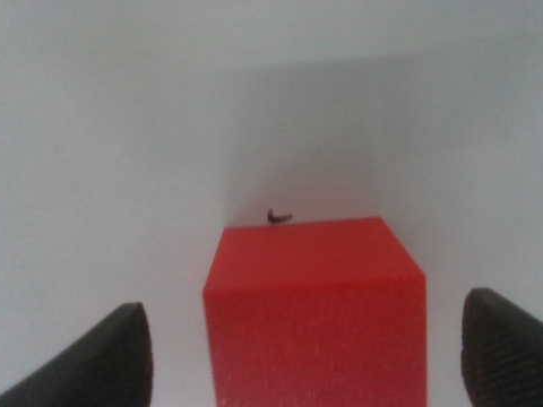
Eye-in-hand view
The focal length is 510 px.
**How far is the red cube displaced sideways from the gripper fingers?**
0.001 meters left or so.

